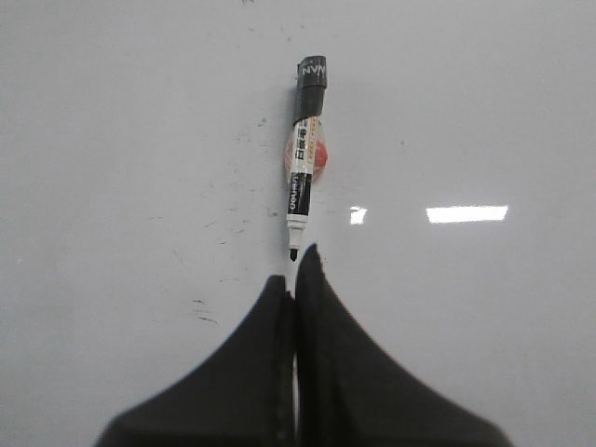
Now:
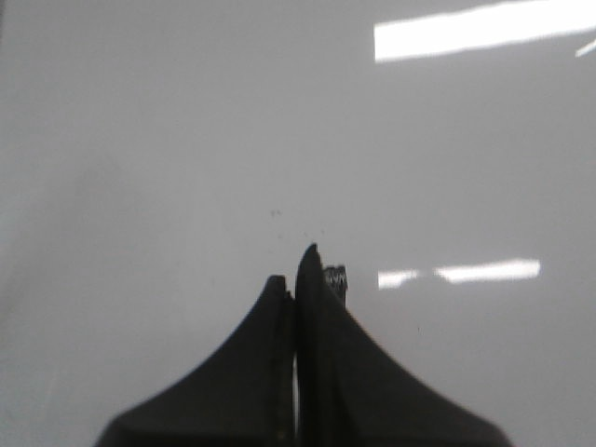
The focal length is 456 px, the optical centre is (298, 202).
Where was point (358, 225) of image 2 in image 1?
[345, 20]
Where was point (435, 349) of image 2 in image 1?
[419, 161]
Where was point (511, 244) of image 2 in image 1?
[520, 51]
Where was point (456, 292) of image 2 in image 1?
[451, 101]
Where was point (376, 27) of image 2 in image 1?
out of view
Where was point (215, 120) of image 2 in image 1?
out of view
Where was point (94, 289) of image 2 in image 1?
[26, 73]
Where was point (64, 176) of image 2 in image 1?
out of view
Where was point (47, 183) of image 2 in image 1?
out of view
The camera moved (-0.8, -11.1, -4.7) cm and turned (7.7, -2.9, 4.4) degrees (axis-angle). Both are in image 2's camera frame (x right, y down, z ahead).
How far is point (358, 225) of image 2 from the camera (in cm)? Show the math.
Same point in image 1: (345, 20)
Lens distortion: small
Without the rotation = (345, 20) rotated by (-7.7, 2.9, -4.4) degrees = (355, 83)
Shift in y = 83 − 225 = -142 px
Pixels from centre = 83 − 202 = -119 px
Depth = (focal length × move down − pixels from centre × move ahead) / shift = (456 × (-11.1) − (-119) × (-4.7)) / (-142) = (-5061.6 − 559.3) / (-142) = -5620.9 / (-142) = 39.6 cm
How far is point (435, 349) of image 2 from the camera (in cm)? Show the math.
Same point in image 1: (419, 161)
Lens distortion: small
Without the rotation = (419, 161) rotated by (-7.7, 2.9, -4.4) degrees = (442, 212)
Shift in y = 212 − 349 = -137 px
Pixels from centre = 212 − 202 = 10 px
Depth = (focal length × move down − pixels from centre × move ahead) / shift = (456 × (-11.1) − 10 × (-4.7)) / (-137) = (-5061.6 − (-47)) / (-137) = -5014.6 / (-137) = 36.6 cm
